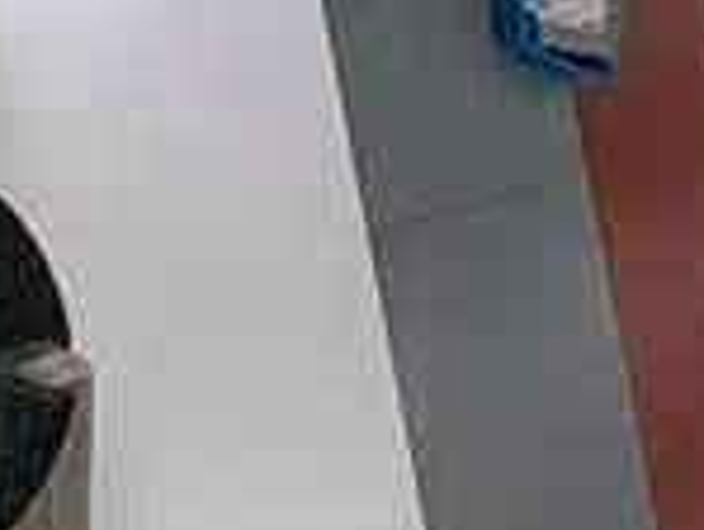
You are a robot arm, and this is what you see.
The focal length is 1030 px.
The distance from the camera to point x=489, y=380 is 71.5 inches.
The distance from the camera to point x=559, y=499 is 76.6 inches.
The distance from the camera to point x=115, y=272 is 14.6 inches.
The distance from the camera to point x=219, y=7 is 16.4 inches.
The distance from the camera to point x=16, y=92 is 13.9 inches.
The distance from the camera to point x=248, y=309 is 16.1 inches.
